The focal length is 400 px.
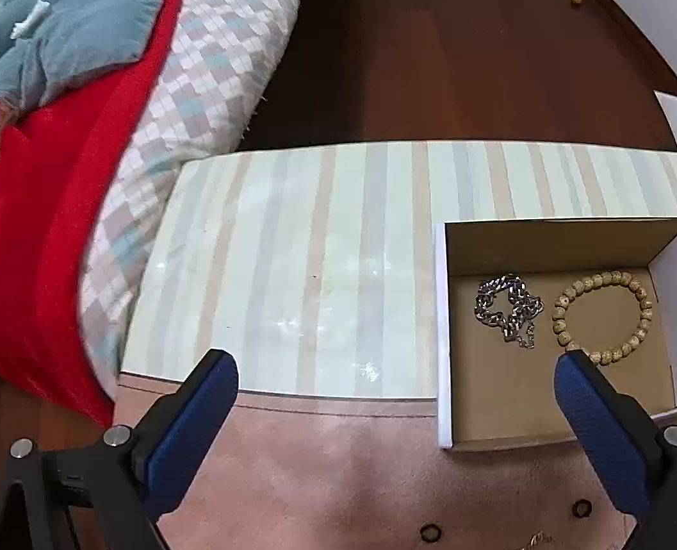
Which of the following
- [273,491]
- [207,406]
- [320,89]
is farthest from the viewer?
[320,89]

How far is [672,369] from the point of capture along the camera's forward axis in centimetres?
20.1

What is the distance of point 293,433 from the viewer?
0.249 m

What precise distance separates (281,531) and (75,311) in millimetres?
233

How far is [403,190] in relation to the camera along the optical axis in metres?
0.310

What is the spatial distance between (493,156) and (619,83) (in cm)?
105.2

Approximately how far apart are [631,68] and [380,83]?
87.2cm

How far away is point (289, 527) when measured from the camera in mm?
222

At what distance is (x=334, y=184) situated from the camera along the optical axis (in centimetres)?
32.5

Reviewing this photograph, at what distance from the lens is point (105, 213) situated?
314mm

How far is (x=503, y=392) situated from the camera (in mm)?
231

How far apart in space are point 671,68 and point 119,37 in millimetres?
1432

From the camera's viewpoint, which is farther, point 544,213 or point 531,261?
point 544,213

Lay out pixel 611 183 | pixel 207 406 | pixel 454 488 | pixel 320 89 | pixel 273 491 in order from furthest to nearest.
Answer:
pixel 320 89, pixel 611 183, pixel 273 491, pixel 454 488, pixel 207 406

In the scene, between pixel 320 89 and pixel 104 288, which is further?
pixel 320 89

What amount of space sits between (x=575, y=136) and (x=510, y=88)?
24.0cm

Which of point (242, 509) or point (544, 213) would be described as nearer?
point (242, 509)

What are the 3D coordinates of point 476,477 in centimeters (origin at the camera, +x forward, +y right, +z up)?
(21.4, 8.2, -13.0)

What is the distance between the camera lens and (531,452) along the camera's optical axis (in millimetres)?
211

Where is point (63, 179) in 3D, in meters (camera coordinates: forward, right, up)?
(0.319, -0.284, 0.087)

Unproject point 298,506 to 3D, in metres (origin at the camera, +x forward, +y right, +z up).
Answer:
(0.227, -0.031, -0.153)

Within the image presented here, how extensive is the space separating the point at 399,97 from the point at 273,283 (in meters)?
0.875

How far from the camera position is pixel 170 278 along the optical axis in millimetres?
319
